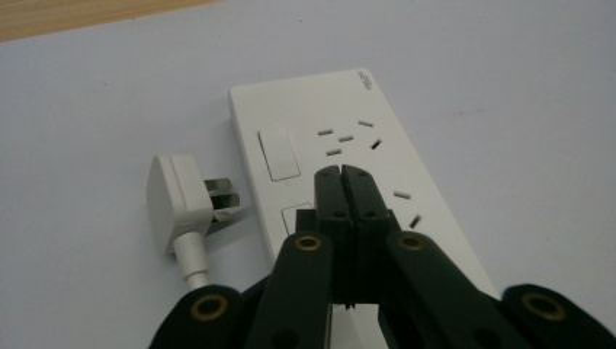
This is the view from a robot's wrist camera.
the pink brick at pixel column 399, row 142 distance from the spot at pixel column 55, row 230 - Pink brick not visible.
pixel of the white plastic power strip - column 349, row 144
